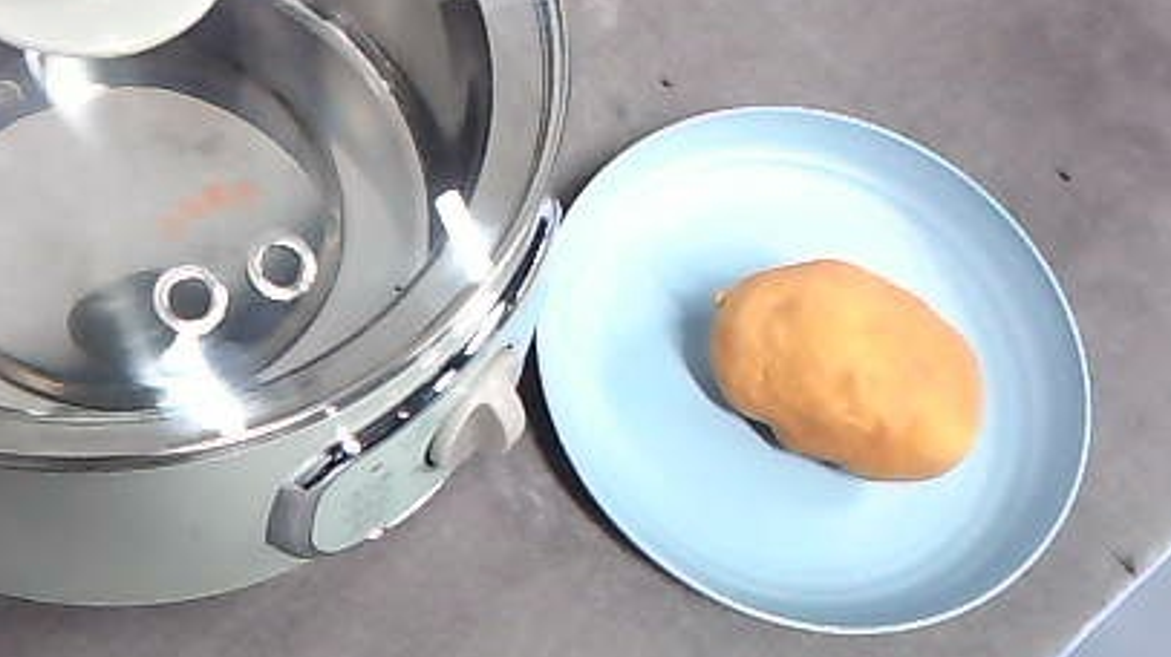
Which is smaller in real life, the orange-brown potato or the light-blue plate near (x=647, y=327)?

the orange-brown potato

Measured from the camera, is the sage-green steamer farther or closer than the light-blue plate near (x=647, y=327)?

closer

To get the orange-brown potato over to the light-blue plate near (x=647, y=327), would it have to go right or left in the image?

left

Which way along the image's horizontal axis does the light-blue plate near (x=647, y=327) need to go to meet the sage-green steamer? Reply with left or right.

left

